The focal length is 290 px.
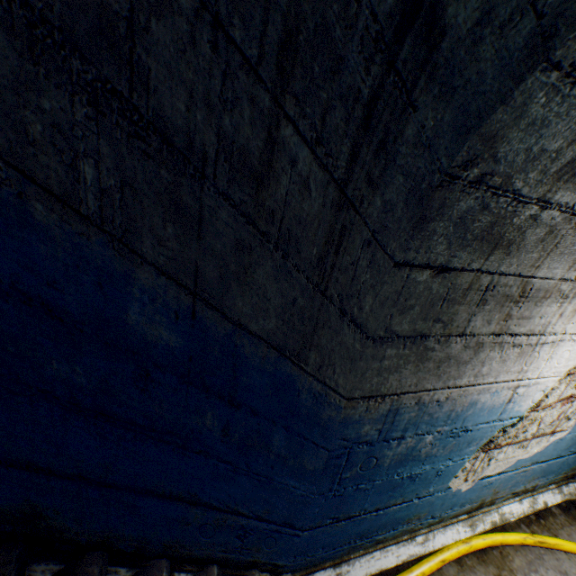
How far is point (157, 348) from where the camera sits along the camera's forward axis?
3.03 ft

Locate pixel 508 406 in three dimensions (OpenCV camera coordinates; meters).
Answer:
(1.45, 0.77, 1.88)

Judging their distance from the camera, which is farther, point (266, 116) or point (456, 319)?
point (456, 319)

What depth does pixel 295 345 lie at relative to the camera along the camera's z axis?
3.61 feet

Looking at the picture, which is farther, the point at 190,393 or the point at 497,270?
the point at 497,270

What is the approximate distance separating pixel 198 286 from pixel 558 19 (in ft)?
3.43

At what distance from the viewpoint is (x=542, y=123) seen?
0.81 m

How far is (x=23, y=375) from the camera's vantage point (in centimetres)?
82

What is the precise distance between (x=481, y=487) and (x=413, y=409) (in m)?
1.50

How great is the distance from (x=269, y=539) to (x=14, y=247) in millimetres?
1823

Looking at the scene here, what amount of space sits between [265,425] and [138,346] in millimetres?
638

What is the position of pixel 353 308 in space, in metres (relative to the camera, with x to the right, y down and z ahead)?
(0.25, 0.08, 1.12)

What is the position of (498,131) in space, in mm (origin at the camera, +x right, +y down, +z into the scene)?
(591, -439, 810)

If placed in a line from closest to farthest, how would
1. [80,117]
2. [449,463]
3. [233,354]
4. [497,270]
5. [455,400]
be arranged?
[80,117], [233,354], [497,270], [455,400], [449,463]

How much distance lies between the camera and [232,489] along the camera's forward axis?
1.32m

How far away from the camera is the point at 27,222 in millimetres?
687

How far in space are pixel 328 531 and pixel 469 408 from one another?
1143mm

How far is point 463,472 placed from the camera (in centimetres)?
207

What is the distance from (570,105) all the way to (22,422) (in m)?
1.80

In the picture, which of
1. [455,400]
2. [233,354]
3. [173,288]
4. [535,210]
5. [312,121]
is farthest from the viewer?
[455,400]

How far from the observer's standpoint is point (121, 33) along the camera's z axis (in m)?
0.61

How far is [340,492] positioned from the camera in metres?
1.64

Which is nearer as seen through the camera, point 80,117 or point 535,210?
point 80,117
